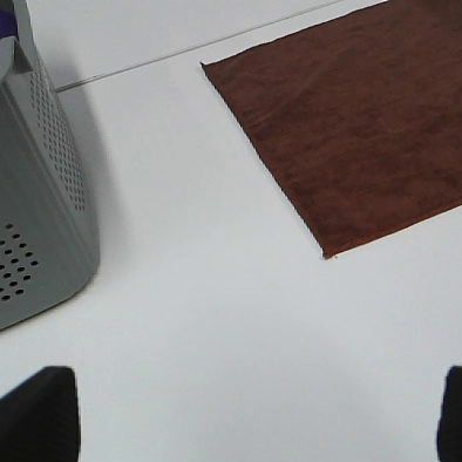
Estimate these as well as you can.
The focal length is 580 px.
the basket @ (6,249) offset from gripper (L/R) - Left by 17.2cm
approach-axis distance from the fingertips to the basket @ (6,249) - 28.0cm
